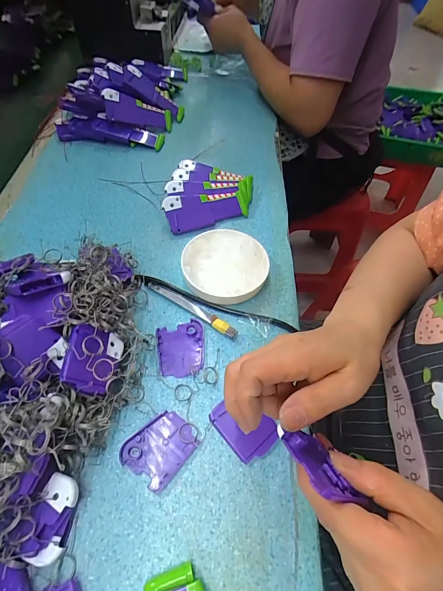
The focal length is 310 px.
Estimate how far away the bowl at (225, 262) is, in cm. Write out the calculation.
Edge pixels: (180, 265), (270, 265)
Physical size across the view ≈ 11.3 cm
Size in pixels = 270 - 180 = 90 px
Distance from the camera = focal length · physical size / size in pixels = 310 · 11.3 / 90 = 38.9 cm
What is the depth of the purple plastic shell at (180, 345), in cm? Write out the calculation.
Edge pixels: (180, 324), (180, 378)
Physical size across the view ≈ 6.0 cm
Size in pixels = 378 - 324 = 54 px
Distance from the camera = focal length · physical size / size in pixels = 310 · 6.0 / 54 = 34.4 cm
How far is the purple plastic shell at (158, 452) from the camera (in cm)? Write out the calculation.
Edge pixels: (183, 418), (134, 474)
Physical size across the view ≈ 6.9 cm
Size in pixels = √((183 - 134)² + (474 - 418)²) = 74 px
Distance from the camera = focal length · physical size / size in pixels = 310 · 6.9 / 74 = 28.9 cm
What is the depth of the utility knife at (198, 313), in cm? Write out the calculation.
Edge pixels: (150, 282), (236, 336)
Physical size across the view ≈ 11.9 cm
Size in pixels = √((236 - 150)² + (336 - 282)²) = 102 px
Distance from the camera = focal length · physical size / size in pixels = 310 · 11.9 / 102 = 36.2 cm
